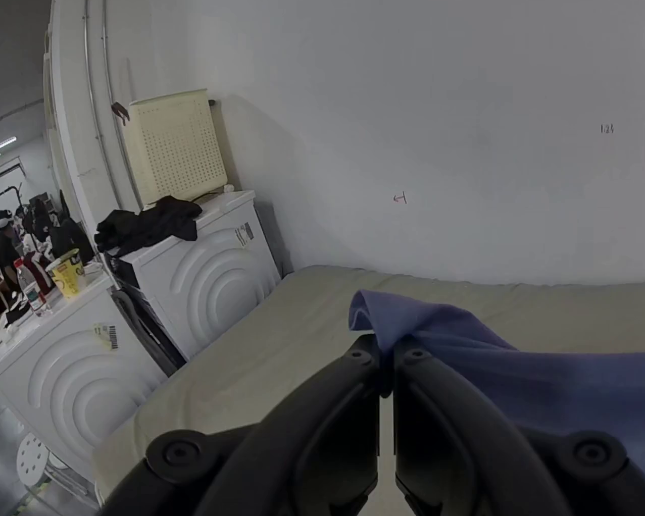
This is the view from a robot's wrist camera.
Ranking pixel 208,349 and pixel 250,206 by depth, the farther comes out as pixel 250,206.
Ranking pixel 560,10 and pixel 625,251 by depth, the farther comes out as pixel 625,251.
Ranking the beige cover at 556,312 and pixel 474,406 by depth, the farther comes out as the beige cover at 556,312.
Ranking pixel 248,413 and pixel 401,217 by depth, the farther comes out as pixel 401,217.
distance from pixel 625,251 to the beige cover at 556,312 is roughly 320 millimeters
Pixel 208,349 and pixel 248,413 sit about 305 millimeters from each other.
